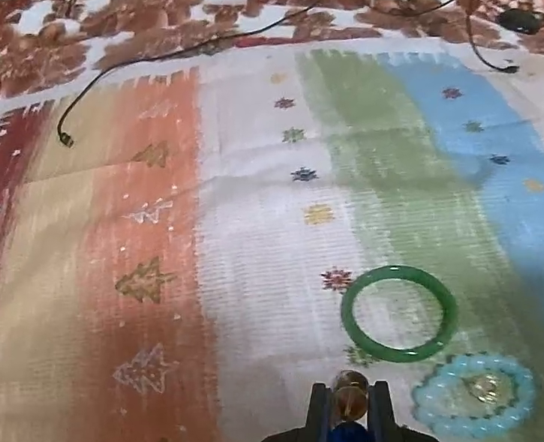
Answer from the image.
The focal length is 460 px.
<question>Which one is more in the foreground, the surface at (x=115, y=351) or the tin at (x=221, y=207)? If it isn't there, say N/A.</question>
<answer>N/A</answer>
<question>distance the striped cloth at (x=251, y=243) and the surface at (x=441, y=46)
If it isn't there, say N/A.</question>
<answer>Around 17.0 inches.</answer>
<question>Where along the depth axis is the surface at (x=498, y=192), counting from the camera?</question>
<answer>Around 14.1 inches.</answer>
